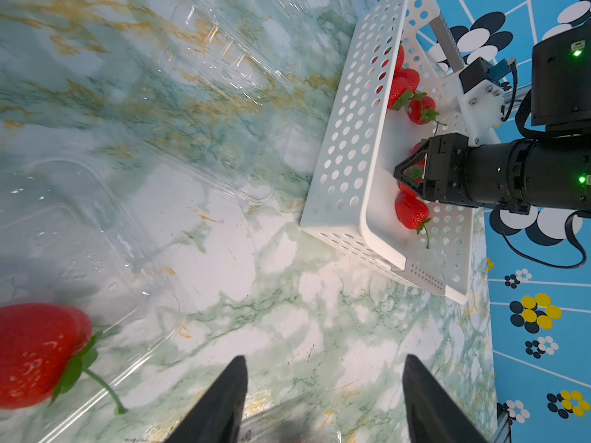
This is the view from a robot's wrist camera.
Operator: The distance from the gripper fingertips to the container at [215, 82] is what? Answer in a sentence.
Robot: The gap from the gripper tips to the container at [215, 82] is around 20.1cm.
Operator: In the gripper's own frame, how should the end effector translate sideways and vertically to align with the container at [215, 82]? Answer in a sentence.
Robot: The in-plane displacement from the gripper axis to the container at [215, 82] amounts to 8.1cm left and 8.6cm up.
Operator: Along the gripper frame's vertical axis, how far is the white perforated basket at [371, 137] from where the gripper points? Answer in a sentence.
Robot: In gripper coordinates, the vertical correction needed to align with the white perforated basket at [371, 137] is 4.9cm up.
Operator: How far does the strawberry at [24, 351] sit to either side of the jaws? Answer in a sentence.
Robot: The side offset from the fingertips to the strawberry at [24, 351] works out to 12.2cm left.
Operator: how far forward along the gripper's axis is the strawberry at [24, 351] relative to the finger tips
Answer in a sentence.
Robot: Counting only the direction the gripper points, the strawberry at [24, 351] is ahead of the jaw tips by 1.2cm.
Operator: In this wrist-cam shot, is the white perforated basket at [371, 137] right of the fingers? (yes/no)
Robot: Yes
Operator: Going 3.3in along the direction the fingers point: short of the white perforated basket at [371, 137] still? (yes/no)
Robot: Yes
